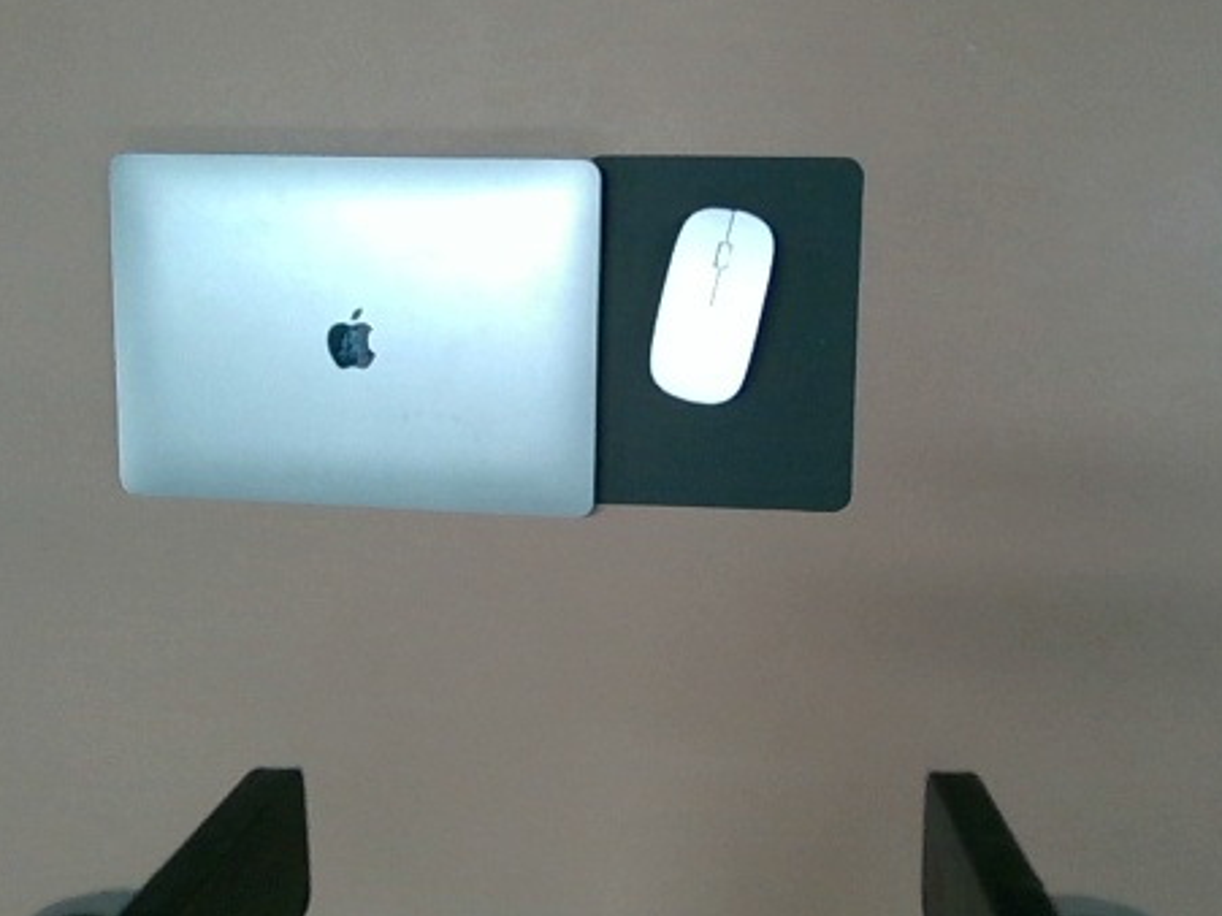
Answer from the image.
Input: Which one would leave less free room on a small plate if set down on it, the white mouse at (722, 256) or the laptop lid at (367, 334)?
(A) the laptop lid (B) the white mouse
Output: (A) the laptop lid
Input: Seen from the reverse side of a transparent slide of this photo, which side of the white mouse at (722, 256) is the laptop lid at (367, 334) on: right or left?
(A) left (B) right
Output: (B) right
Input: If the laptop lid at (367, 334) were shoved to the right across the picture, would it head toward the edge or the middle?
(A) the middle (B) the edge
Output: (A) the middle
